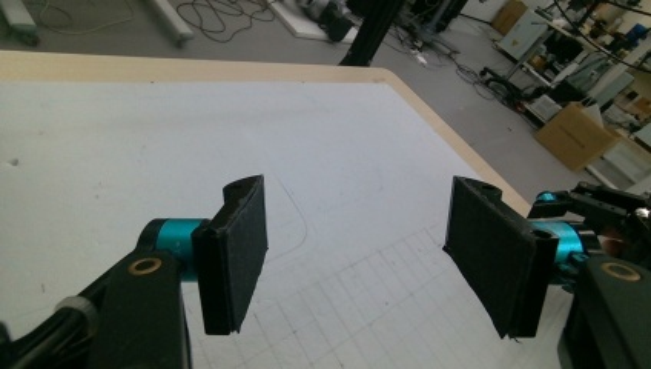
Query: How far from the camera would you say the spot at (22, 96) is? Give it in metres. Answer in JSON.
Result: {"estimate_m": 0.27}
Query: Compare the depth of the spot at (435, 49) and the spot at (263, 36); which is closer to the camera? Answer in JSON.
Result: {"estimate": "spot at (263, 36)"}
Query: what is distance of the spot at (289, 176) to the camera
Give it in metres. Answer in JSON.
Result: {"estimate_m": 0.34}
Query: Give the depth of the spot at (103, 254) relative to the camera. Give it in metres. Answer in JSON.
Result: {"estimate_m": 0.22}
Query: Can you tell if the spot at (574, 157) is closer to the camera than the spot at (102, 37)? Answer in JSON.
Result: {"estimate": false}
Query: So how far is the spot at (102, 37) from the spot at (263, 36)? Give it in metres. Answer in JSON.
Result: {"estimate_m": 0.88}
